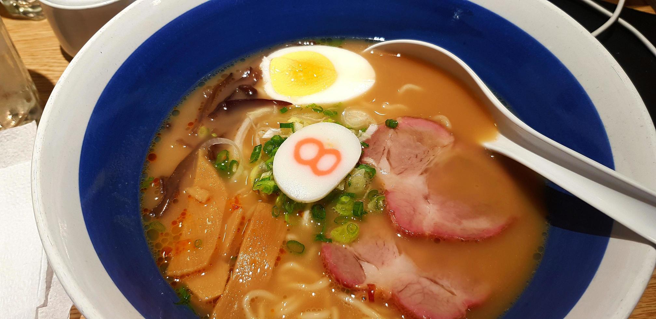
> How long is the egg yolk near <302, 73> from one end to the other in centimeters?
approximately 3.1cm
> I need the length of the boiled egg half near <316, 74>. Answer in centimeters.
approximately 5.4cm
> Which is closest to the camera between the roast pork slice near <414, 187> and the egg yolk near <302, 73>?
the roast pork slice
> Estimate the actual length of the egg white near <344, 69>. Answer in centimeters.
approximately 5.4cm
